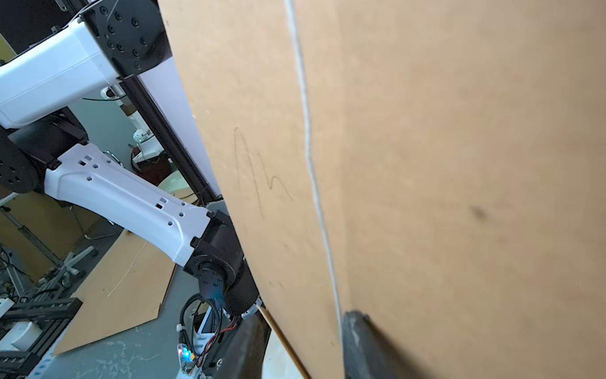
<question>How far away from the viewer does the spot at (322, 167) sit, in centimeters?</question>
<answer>Approximately 8.0 centimeters.</answer>
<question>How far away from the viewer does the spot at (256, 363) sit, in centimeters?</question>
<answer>Approximately 8.9 centimeters.</answer>
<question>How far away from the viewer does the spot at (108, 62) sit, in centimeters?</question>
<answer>Approximately 23.0 centimeters.</answer>
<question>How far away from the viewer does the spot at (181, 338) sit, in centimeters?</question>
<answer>Approximately 49.0 centimeters.</answer>
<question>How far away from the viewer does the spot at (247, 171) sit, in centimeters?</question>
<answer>Approximately 12.4 centimeters.</answer>
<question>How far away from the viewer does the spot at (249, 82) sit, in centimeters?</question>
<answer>Approximately 9.0 centimeters.</answer>
